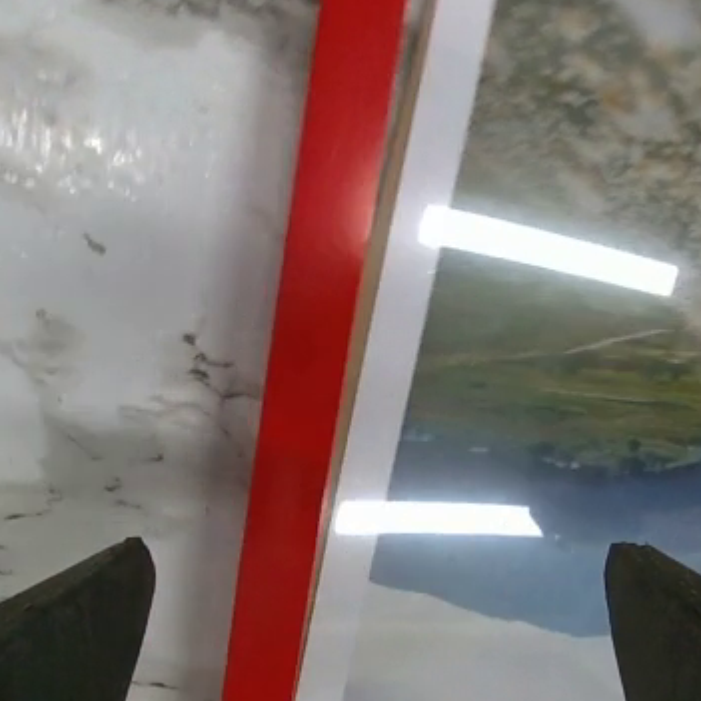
- the red bar at 360,12 along-axis distance ahead of gripper: 6 in
